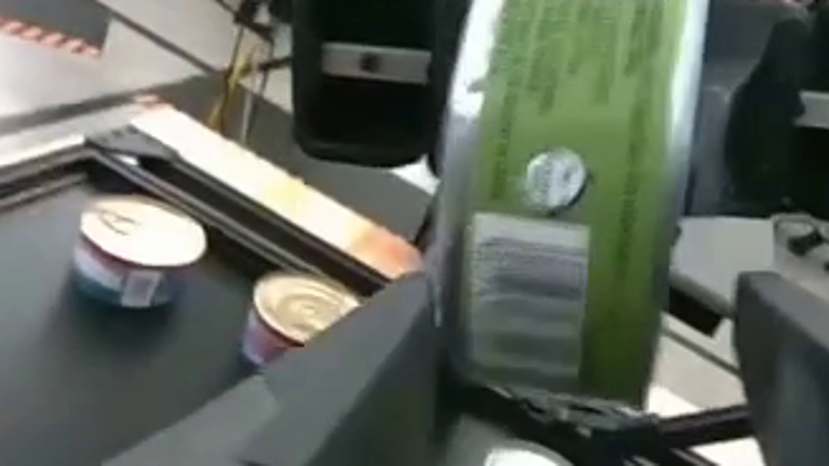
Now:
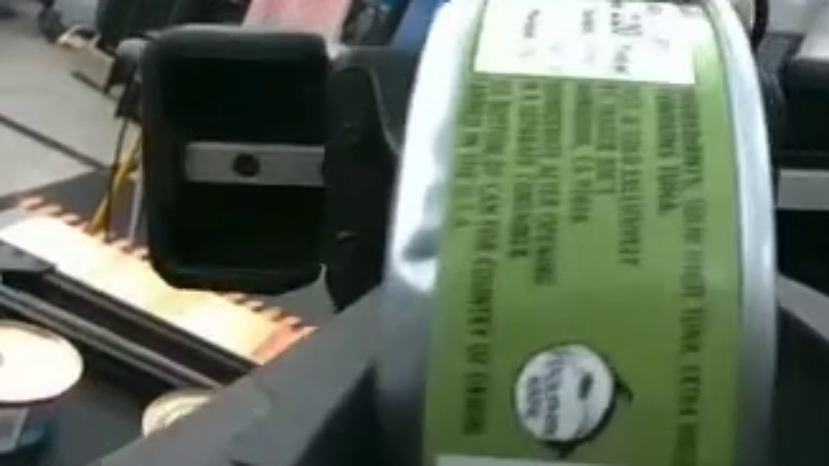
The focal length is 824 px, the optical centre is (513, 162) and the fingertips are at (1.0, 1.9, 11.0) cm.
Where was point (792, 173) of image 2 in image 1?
[817, 95]
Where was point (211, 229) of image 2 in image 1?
[338, 113]
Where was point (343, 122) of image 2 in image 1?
[445, 33]
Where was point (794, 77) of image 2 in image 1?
[827, 13]
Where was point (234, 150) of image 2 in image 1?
[360, 51]
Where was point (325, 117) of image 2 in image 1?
[432, 28]
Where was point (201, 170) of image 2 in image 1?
[334, 66]
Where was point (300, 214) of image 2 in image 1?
[407, 105]
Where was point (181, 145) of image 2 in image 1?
[318, 44]
